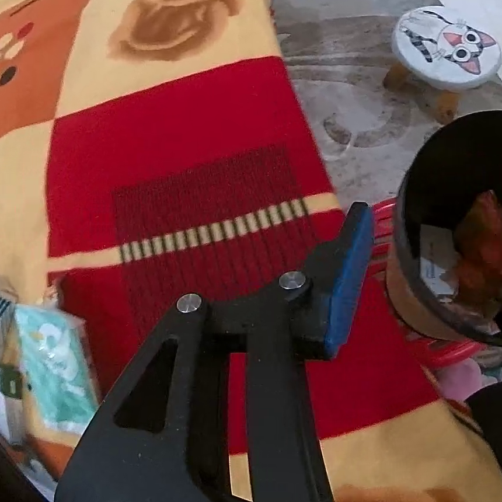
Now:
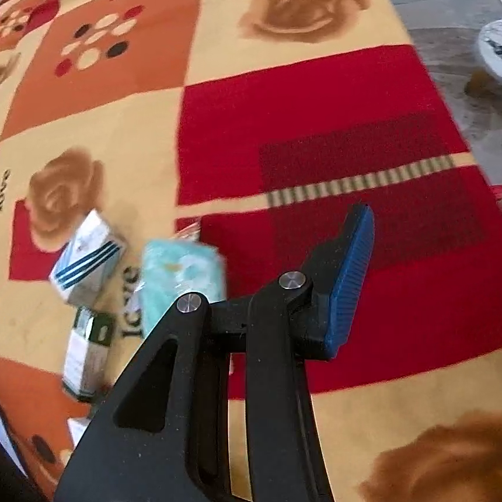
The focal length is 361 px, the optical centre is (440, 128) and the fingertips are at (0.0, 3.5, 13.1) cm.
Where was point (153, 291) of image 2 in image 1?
[28, 358]
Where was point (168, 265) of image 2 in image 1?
[33, 333]
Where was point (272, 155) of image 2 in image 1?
[126, 200]
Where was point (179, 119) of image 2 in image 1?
[48, 159]
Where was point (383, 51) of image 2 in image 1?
[244, 66]
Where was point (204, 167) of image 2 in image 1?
[67, 215]
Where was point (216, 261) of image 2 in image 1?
[69, 329]
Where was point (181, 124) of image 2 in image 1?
[49, 164]
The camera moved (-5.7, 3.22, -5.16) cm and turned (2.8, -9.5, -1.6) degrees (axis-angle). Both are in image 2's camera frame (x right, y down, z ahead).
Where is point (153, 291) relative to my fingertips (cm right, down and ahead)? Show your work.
Same point in image 1: (28, 358)
Lens distortion: too large to triangulate
Depth: about 13.7 cm
Right of the camera: about -16.0 cm
Down from the camera: about 9.1 cm
Offset = (right, down, depth) - fingertips = (-16.0, 9.1, 13.7) - (0.0, 3.5, 13.1) = (-16.0, 5.6, 0.6) cm
Between the fingers? no
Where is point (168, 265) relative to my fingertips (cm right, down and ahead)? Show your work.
Same point in image 1: (33, 333)
Lens distortion: too large to triangulate
Depth: about 14.6 cm
Right of the camera: about -15.0 cm
Down from the camera: about 7.6 cm
Offset = (right, down, depth) - fingertips = (-15.0, 7.6, 14.6) - (0.0, 3.5, 13.1) = (-15.0, 4.1, 1.5) cm
Between the fingers? no
